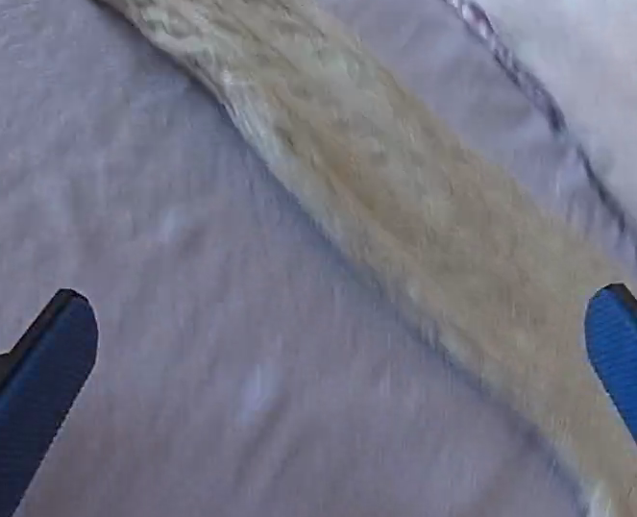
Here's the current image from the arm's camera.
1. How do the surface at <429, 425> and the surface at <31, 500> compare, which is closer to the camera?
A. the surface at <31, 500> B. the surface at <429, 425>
A.
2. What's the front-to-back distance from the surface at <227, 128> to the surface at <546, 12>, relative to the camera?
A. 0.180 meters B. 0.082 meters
B.
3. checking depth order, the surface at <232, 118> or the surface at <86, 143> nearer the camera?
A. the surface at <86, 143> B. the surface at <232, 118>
A.
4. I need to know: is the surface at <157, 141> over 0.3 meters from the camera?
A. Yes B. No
B.
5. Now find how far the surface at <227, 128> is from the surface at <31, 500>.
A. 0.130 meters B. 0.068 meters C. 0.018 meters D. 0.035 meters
A.
